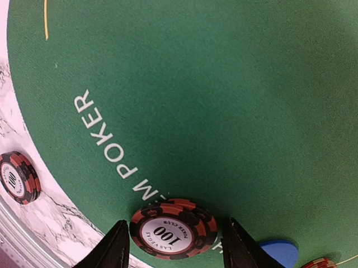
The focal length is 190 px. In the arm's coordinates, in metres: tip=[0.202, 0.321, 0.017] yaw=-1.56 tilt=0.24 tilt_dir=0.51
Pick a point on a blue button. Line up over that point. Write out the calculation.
Blue button: pixel (279, 251)
Where the gripper would land: (176, 229)
Gap right in the picture ≈ 0.064 m
Gap up in the picture ≈ -0.022 m
Picture right, in the arm's axes = (cos(yaw), sin(yaw)) = (cos(-1.56), sin(-1.56)) = (0.011, -1.000)
Picture up, in the arm's axes = (-sin(yaw), cos(yaw)) = (1.000, 0.011)
Move = gap right × picture right + gap up × picture up = 0.064 × (0.011, -1.000) + (-0.022) × (1.000, 0.011) = (-0.021, -0.064) m
Target = tip + move = (0.202, 0.321) + (-0.021, -0.064) = (0.181, 0.257) m
Distance to move = √((-0.021)² + (-0.064)²) = 0.067 m
Lined up to begin with (within 0.02 m)? 0.067 ≥ 0.02, so no
